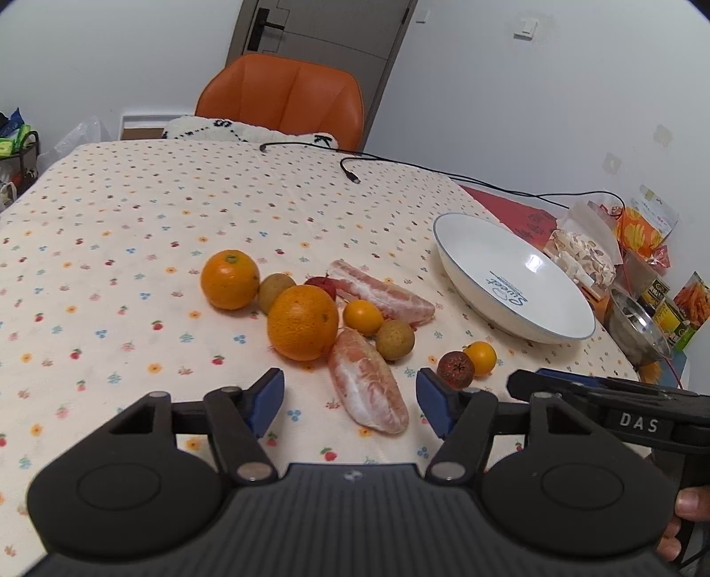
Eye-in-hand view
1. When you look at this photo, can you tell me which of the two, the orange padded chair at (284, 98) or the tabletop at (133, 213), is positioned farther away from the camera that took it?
The orange padded chair
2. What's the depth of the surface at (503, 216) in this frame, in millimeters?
606 millimeters
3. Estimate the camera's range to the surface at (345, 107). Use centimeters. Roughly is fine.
80 centimeters
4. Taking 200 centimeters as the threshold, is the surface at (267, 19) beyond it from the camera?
No
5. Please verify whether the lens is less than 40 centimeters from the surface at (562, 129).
No
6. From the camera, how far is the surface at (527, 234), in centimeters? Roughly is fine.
57 centimeters
